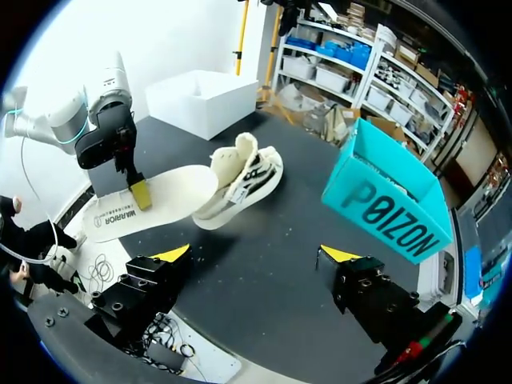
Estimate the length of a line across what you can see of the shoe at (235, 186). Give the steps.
Real size ≈ 13.1 cm
Endpoints: (213, 153), (248, 206)
Apparent size = √((248 - 213)² + (206 - 153)²) = 64 px
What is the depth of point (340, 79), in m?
1.516
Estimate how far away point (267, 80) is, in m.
1.869
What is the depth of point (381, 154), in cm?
45.9
